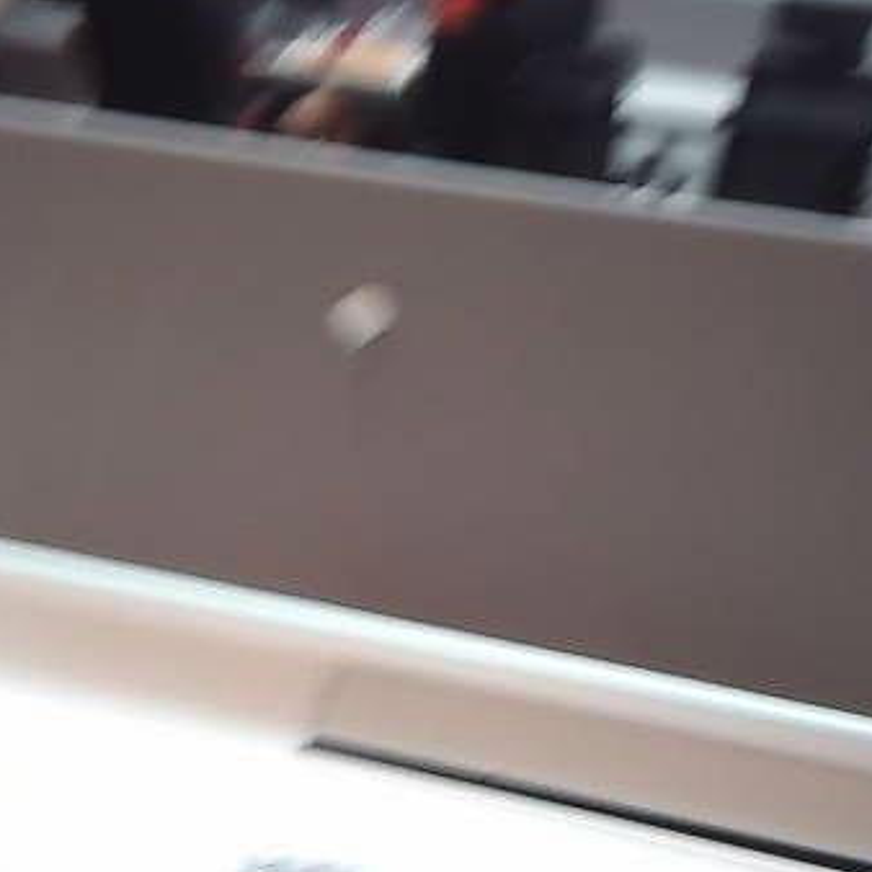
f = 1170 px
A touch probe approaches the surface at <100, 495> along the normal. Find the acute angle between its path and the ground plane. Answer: 3 degrees
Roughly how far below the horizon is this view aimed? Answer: 24 degrees
